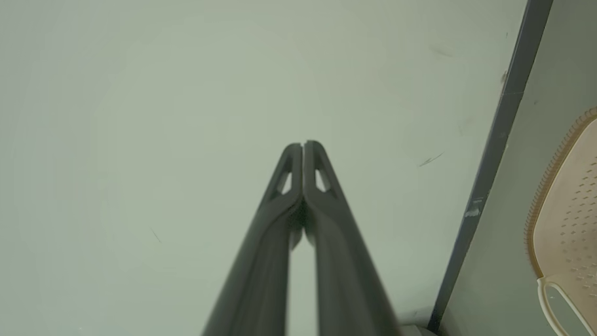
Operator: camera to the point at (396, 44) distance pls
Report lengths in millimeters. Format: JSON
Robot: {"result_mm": 520}
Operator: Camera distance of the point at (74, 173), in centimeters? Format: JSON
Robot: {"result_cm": 60.2}
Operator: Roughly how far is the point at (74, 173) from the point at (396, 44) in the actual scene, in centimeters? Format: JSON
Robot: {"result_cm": 63.2}
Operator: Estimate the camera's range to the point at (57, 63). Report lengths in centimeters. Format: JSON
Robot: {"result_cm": 46.3}
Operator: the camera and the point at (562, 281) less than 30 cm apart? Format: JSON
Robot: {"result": false}
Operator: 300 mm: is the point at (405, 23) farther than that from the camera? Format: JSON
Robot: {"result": true}
